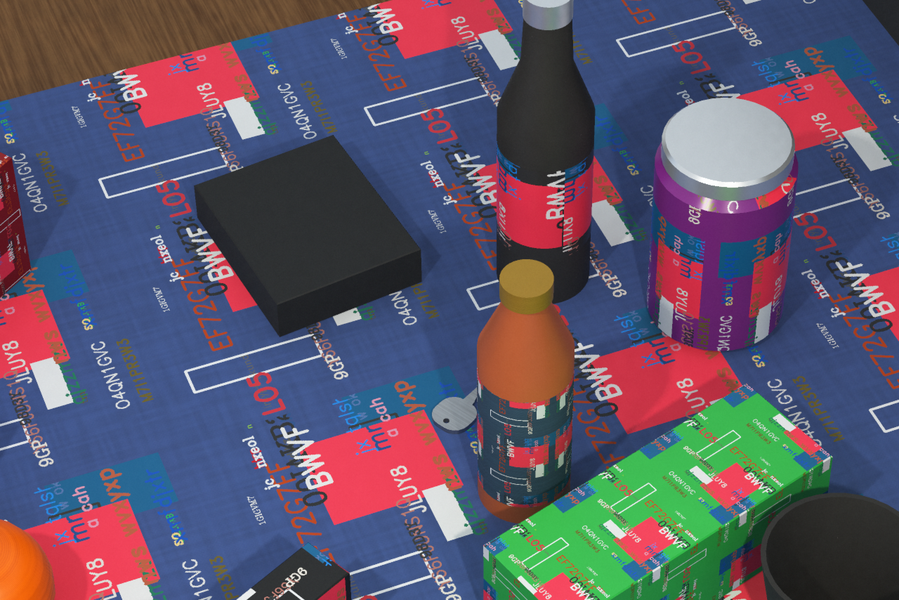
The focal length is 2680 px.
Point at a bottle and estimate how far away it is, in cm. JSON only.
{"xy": [524, 397], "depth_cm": 150.3}
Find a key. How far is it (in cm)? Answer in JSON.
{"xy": [456, 414], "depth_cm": 163.9}
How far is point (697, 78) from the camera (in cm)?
186.1
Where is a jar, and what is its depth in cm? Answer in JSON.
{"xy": [721, 224], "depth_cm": 159.3}
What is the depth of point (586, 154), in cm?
163.4
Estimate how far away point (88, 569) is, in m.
1.56
